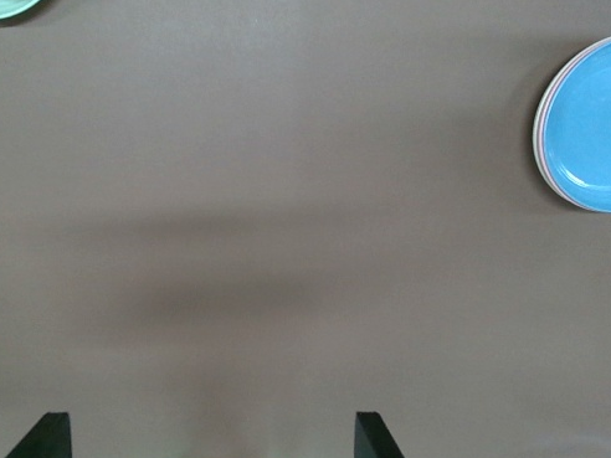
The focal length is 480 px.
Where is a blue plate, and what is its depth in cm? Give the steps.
Pixel: (600, 140)
Edges: (584, 50), (584, 209)
Size in pixels = 209 − 50 = 159 px
Physical size ≈ 18.3 cm
Distance from the camera = focal length × physical size / size in pixels = 480 × 18.3 / 159 = 55.2 cm
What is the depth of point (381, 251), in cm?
60.3
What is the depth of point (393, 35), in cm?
53.2
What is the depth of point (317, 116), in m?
0.553
